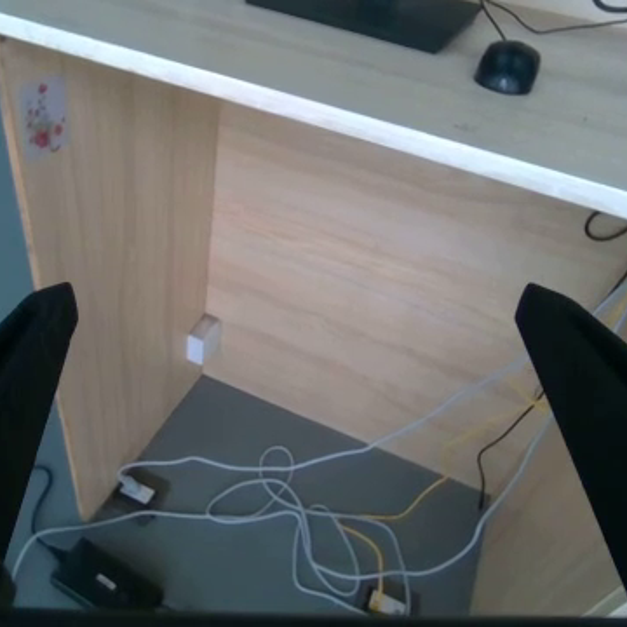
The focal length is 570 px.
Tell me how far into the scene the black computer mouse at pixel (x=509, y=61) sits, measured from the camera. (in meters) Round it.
It's roughly 0.47 m from the lens.
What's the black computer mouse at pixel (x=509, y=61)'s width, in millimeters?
Somewhere near 48 mm.
